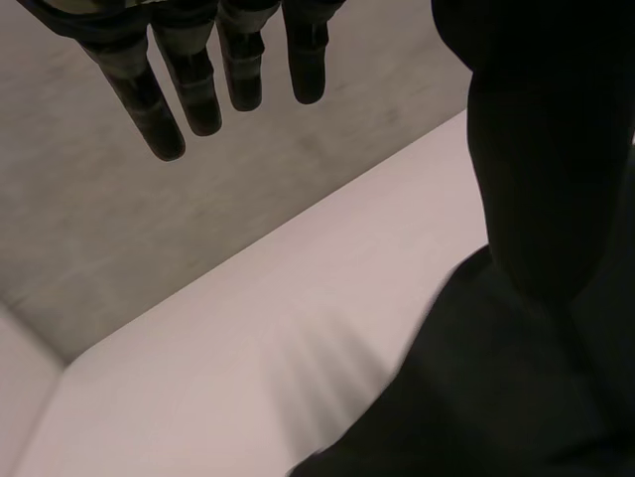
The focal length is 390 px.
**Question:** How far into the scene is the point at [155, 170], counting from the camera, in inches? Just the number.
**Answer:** 26.3

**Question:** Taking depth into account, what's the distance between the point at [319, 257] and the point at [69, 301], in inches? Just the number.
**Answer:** 17.9

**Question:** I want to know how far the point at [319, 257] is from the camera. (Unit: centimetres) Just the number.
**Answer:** 60.7

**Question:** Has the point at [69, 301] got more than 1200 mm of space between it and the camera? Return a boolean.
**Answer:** false

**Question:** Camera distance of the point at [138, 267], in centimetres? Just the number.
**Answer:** 70.3

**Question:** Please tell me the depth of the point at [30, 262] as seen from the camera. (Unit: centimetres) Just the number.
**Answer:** 64.6

